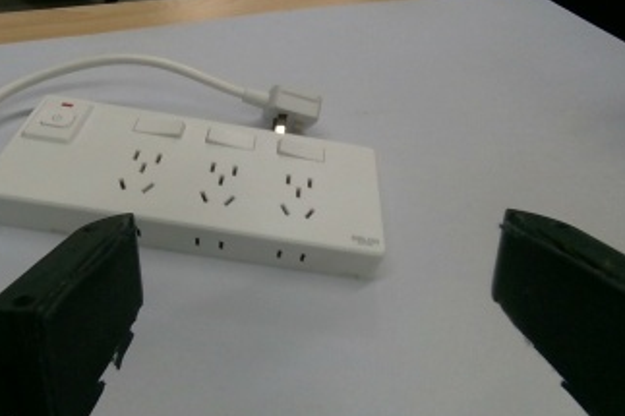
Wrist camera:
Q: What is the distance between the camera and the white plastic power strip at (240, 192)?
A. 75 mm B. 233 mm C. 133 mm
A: B
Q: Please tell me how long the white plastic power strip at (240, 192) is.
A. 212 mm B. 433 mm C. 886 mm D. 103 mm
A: A
